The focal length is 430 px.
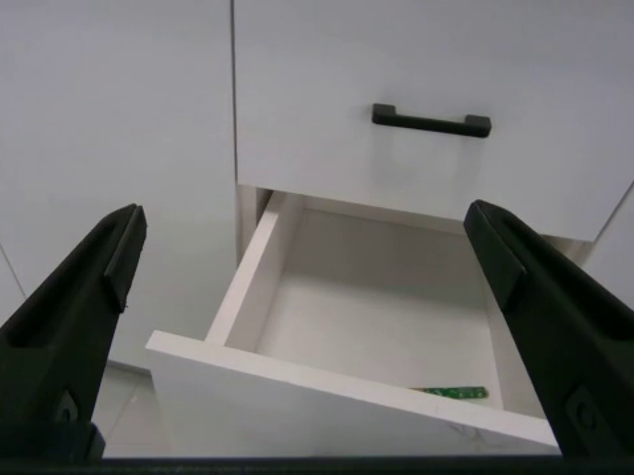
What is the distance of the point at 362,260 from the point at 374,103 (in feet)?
0.945

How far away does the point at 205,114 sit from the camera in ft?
1.423

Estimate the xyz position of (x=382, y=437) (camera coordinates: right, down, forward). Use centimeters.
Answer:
(4.8, 14.9, 32.7)

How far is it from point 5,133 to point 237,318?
36.6cm

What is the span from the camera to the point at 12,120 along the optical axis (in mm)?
473

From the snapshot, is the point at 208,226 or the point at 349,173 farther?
the point at 208,226

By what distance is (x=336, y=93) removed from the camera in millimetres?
405

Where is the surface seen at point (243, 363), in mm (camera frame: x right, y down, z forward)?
(-54, 92, 312)

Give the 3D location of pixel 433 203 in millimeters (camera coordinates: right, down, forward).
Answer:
(118, -34, 460)

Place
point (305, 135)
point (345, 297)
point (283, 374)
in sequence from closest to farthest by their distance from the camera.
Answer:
1. point (283, 374)
2. point (305, 135)
3. point (345, 297)

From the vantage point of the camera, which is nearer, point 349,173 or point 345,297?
point 349,173

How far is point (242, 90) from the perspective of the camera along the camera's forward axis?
414 mm

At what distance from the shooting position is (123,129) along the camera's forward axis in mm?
458

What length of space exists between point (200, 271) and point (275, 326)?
0.123 m

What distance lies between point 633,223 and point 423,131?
0.222m

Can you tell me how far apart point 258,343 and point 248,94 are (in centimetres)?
28.7

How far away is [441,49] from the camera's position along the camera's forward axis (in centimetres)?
37.3

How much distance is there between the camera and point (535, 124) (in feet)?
1.315

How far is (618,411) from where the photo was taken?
77 mm

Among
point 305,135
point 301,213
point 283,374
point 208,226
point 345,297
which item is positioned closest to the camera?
point 283,374

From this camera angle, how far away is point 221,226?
0.513 meters

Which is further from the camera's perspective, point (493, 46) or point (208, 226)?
point (208, 226)

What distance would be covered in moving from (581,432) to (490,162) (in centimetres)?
37.2
